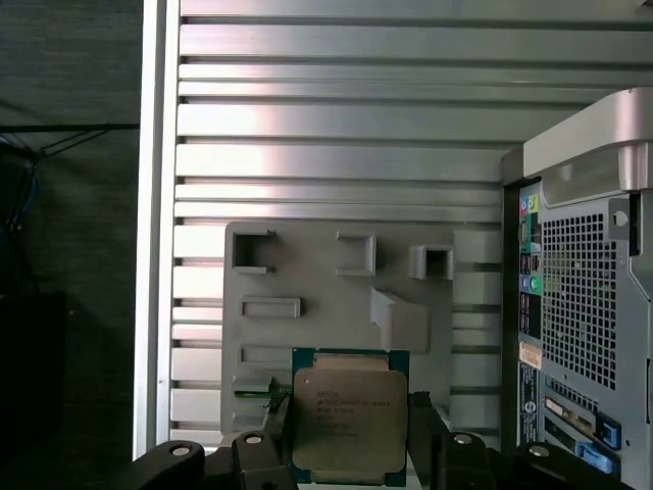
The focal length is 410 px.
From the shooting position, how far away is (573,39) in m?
0.394

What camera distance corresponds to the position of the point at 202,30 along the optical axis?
399mm

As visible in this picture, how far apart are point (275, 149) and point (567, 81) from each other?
294 millimetres

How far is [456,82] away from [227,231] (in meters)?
0.266

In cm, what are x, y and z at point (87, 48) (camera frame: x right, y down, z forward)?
(-75.2, -63.6, 126.9)

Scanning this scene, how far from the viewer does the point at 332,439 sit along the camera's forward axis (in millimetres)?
150

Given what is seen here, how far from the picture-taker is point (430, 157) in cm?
39.3

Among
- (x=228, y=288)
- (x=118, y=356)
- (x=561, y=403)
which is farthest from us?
(x=118, y=356)

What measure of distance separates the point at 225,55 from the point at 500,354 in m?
0.391

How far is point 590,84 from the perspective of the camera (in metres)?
0.393

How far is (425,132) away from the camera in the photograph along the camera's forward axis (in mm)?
394

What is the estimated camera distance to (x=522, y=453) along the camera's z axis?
109 millimetres

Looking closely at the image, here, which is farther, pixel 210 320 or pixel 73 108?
pixel 73 108

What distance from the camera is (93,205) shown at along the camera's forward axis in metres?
1.245

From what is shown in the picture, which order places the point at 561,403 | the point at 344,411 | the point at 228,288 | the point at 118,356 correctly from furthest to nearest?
the point at 118,356
the point at 228,288
the point at 561,403
the point at 344,411

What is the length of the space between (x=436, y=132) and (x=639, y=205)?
0.642 feet

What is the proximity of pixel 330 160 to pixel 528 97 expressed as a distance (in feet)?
0.668

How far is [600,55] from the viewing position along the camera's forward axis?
0.393m

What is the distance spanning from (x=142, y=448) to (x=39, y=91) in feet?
4.385

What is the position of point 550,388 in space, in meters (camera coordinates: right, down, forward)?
(0.184, 0.113, 0.326)

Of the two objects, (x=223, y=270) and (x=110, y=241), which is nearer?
(x=223, y=270)

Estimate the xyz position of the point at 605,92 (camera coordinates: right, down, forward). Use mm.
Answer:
(275, -154, 392)

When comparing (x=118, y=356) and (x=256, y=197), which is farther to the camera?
(x=118, y=356)
